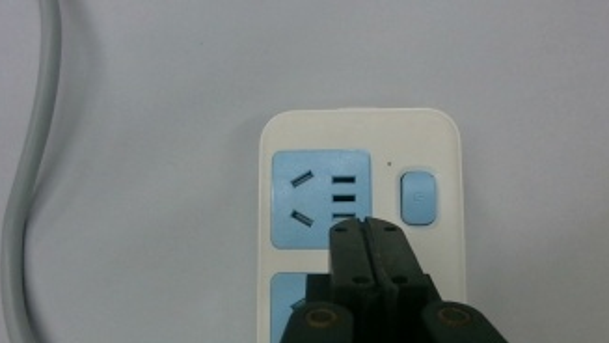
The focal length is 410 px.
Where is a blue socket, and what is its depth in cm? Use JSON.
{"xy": [321, 198], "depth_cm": 13.9}
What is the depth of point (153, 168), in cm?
17.4
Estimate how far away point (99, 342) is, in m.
0.168
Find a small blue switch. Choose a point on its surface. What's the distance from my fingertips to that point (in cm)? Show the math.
Where the fingertips would meet: pixel (364, 250), depth ≈ 11.4 cm
Small blue switch: pixel (418, 196), depth ≈ 13.8 cm
Forward = object depth - fingertip depth = 13.8 - 11.4 = 2.4 cm
Right of the fingertips ≈ 2.0 cm
Down from the fingertips ≈ -1.7 cm
Total distance = √(forward² + right² + down²) = √(2.4² + 2.0² + (-1.7)²) = 3.6 cm
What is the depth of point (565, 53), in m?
0.171
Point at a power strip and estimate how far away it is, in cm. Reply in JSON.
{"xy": [358, 200], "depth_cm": 13.9}
